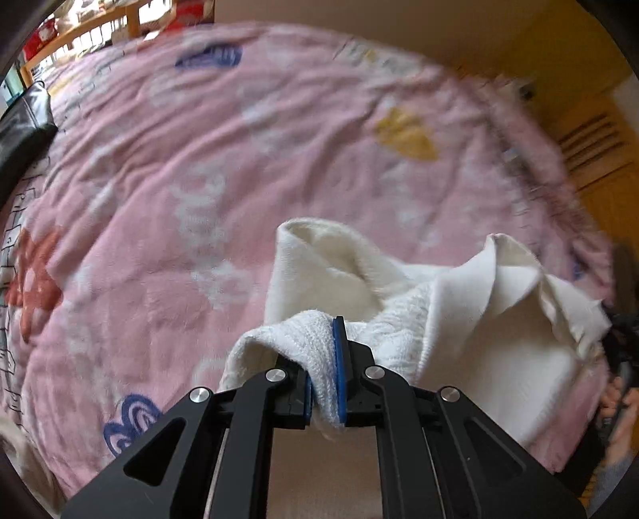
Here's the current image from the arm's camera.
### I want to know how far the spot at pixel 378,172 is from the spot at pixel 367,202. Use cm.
~5.5 centimetres

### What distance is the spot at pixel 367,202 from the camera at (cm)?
~28.4 centimetres

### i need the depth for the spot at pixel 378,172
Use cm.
~30.2 centimetres

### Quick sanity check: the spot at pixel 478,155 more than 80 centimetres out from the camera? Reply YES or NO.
NO

